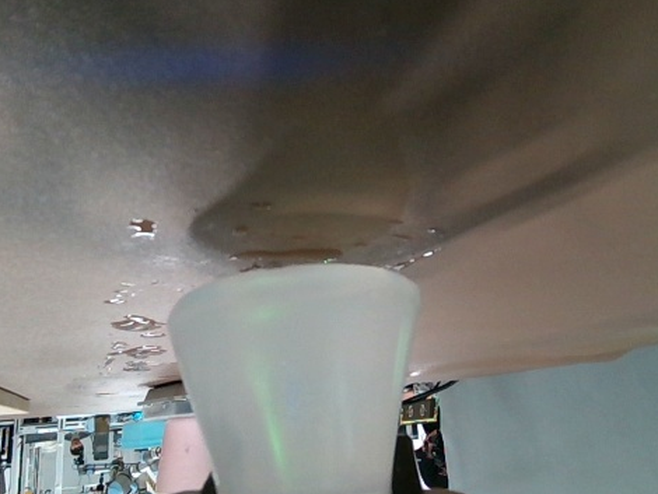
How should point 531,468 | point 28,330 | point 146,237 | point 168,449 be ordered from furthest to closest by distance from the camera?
point 531,468 > point 168,449 > point 28,330 > point 146,237

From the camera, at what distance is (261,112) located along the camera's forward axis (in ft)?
0.280

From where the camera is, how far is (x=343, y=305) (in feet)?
0.395

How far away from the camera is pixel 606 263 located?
0.205 meters

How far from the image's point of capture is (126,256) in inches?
5.99

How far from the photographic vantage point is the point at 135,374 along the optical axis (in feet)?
1.697

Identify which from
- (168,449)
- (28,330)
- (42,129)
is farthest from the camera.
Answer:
(168,449)

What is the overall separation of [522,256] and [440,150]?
0.322 feet

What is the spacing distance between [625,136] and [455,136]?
3.4 cm

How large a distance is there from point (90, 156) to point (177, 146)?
0.61 inches

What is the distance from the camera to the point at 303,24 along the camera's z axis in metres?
0.067

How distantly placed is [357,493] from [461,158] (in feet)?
0.243

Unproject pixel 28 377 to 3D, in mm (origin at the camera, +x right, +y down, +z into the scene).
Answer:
(-254, 111, 466)

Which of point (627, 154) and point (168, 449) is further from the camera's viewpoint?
point (168, 449)

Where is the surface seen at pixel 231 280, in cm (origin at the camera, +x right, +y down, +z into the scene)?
(-2.2, 0.8, 12.2)

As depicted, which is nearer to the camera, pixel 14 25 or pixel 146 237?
pixel 14 25

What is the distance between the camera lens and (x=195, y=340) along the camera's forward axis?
128 mm

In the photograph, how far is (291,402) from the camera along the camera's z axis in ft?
0.381

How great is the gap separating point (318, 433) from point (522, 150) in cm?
7.2

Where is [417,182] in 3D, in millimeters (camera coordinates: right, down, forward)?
(19, -14, 115)

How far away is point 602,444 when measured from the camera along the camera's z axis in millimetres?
1500

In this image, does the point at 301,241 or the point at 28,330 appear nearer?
the point at 301,241

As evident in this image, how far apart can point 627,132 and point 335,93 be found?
0.058m
